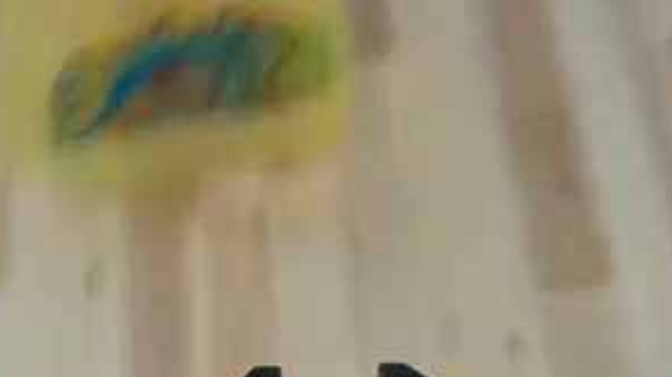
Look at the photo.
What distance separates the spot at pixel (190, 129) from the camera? 42.9 centimetres, roughly.
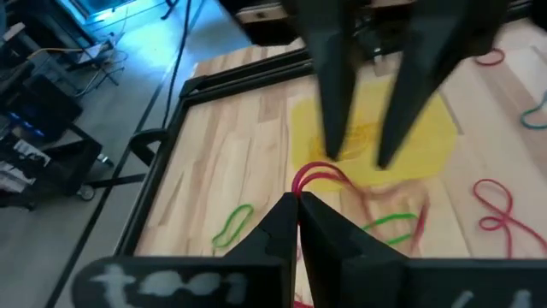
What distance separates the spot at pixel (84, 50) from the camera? 350.6 centimetres, roughly.
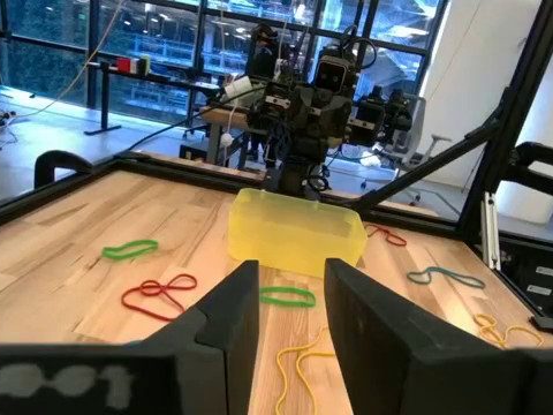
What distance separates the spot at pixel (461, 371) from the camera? 4.8 centimetres, roughly.
